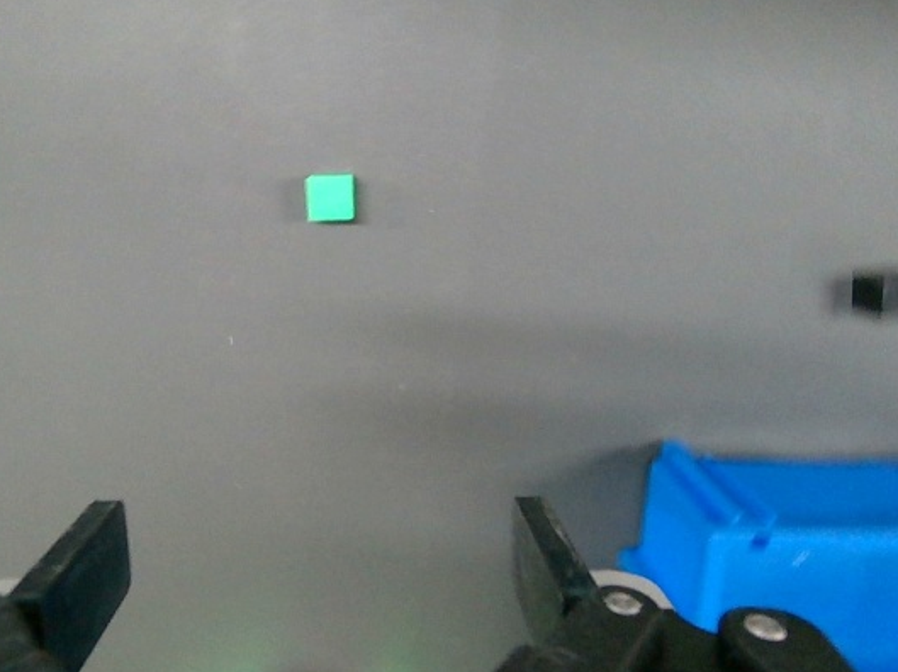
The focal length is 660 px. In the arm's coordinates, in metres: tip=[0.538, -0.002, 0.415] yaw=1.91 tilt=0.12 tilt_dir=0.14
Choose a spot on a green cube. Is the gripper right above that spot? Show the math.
Green cube: at (330, 192)
Spot straight below the gripper: (362, 269)
Gap right in the image: about -0.024 m
Gap up in the image: about 0.068 m
Image right, in the arm's axes = (cos(yaw), sin(yaw)) = (cos(1.91), sin(1.91)) = (-0.333, 0.943)
Image up, in the arm's axes = (-sin(yaw), cos(yaw)) = (-0.943, -0.333)
Move = gap right * image right + gap up * image up = -0.024 * (-0.333, 0.943) + 0.068 * (-0.943, -0.333) = (-0.056, -0.045) m
New position = tip + move = (0.538, -0.002) + (-0.056, -0.045) = (0.482, -0.047) m
Length of the move = sqrt((-0.056)^2 + (-0.045)^2) = 0.072 m
Lined up (within 0.02 m)? 0.072 >= 0.02, so no
